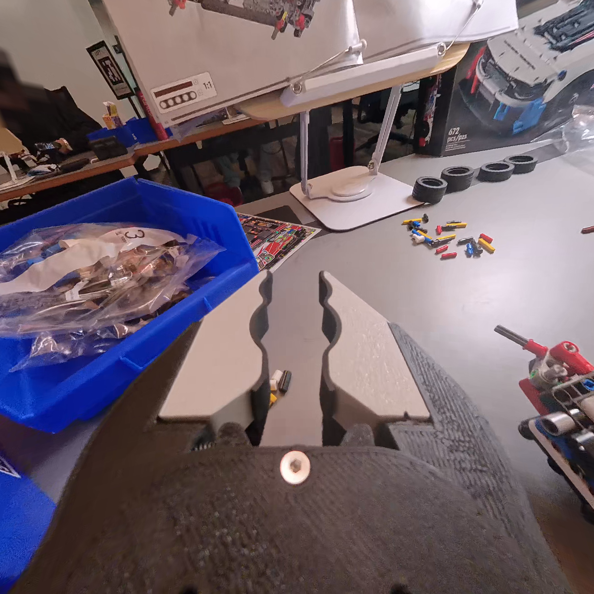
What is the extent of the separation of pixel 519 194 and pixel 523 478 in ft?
1.198

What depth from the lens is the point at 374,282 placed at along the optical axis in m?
0.272

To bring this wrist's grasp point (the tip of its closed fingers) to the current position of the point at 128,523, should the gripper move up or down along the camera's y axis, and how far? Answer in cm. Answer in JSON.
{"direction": "down", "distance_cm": 5.3}

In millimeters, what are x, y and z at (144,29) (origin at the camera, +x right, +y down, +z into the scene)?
(-145, -253, 236)

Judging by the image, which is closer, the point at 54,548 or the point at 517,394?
the point at 54,548

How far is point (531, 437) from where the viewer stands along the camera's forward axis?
12.0 cm

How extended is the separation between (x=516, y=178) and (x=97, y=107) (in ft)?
14.283

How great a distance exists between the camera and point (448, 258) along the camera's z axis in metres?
0.278

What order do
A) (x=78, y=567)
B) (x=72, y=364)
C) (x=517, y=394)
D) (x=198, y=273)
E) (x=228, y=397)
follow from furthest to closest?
(x=198, y=273) → (x=72, y=364) → (x=517, y=394) → (x=228, y=397) → (x=78, y=567)

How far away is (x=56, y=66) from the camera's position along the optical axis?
107.82 inches

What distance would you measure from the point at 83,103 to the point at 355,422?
449.7 cm

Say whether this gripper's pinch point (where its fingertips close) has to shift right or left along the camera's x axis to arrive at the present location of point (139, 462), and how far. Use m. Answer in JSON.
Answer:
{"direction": "left", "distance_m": 0.034}

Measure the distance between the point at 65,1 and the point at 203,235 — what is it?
4.535 m

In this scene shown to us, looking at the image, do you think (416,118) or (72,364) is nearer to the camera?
(72,364)

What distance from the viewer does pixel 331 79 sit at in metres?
0.279

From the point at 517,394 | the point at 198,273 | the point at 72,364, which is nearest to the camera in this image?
the point at 517,394

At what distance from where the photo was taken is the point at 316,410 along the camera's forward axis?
0.186 metres

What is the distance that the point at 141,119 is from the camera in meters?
1.290

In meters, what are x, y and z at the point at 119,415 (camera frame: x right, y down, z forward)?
(-0.045, 0.030, 0.063)

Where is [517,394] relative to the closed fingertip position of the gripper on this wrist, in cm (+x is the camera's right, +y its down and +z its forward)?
(15.0, 8.1, 1.7)

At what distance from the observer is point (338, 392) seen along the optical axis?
0.070 metres

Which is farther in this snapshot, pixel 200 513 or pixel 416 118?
pixel 416 118

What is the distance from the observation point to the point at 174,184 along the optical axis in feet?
5.995

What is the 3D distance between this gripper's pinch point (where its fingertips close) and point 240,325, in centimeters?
6.8

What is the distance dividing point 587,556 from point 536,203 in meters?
0.362

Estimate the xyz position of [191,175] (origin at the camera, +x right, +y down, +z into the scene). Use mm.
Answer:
(-793, -906, 1865)

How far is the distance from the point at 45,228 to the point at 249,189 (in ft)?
7.021
